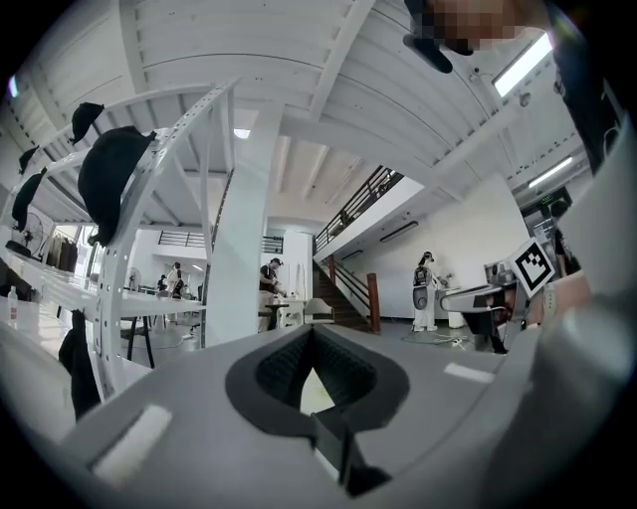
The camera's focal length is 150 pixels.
In the real scene, the surface at [383, 255] and the hall at pixel [427, 290] are separated by 1.69 metres, point to point.
Measured point to point, the surface at [391, 159] and the surface at [407, 229] are 2.24 metres apart.
Seen from the camera, the hall at pixel [427, 290] lies at a depth of 2.81 metres.
Of the surface at [391, 159] and the surface at [345, 319], the one nearer the lens is the surface at [391, 159].
A straight line from the surface at [389, 129] to the surface at [443, 263] would be 2.87 metres long.
The distance from the camera to the surface at [443, 263] is 2.68 metres.
From the look of it, the surface at [407, 229] is 3.38 metres from the camera.
Seen from the camera, the surface at [383, 255] lies at a depth of 4.26 metres.
